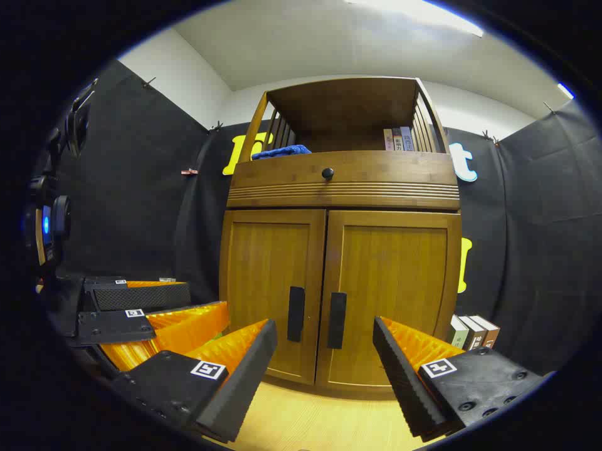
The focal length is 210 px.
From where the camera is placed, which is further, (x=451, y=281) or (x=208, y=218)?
(x=208, y=218)

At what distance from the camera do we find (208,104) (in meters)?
1.630

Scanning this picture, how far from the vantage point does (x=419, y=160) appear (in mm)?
372

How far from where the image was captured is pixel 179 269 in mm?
996

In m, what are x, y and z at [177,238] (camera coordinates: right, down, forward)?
(-0.729, 0.083, 1.025)

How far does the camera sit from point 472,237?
73.3 cm

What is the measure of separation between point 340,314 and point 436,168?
407mm

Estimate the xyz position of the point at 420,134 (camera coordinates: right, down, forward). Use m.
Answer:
(0.427, -0.387, 0.575)

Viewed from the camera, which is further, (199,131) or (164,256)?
(199,131)

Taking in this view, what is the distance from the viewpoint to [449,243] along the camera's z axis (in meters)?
0.311

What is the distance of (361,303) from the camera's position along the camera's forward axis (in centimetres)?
35.9

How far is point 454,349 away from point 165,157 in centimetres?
133.8

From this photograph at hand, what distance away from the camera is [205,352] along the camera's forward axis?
0.279 feet

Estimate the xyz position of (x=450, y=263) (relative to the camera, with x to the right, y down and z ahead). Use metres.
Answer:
(0.285, 0.082, 0.302)

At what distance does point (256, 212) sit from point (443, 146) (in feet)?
1.652

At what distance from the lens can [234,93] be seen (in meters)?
1.959

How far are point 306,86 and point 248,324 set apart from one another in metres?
0.945

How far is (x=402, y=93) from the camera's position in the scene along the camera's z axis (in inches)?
21.44

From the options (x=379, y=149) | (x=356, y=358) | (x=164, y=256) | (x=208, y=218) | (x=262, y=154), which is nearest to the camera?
(x=356, y=358)

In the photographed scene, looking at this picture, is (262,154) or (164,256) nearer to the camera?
(262,154)

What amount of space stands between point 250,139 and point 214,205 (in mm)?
613

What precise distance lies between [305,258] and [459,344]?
515mm

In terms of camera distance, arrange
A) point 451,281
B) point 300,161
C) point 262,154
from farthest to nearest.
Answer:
point 262,154, point 300,161, point 451,281
